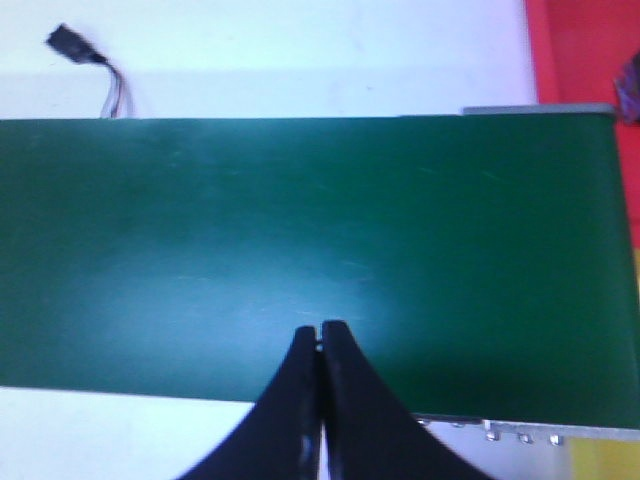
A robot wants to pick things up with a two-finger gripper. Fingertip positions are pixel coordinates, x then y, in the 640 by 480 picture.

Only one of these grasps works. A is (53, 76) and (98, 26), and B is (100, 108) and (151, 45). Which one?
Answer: A

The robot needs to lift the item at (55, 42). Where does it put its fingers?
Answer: [[47, 84], [104, 18]]

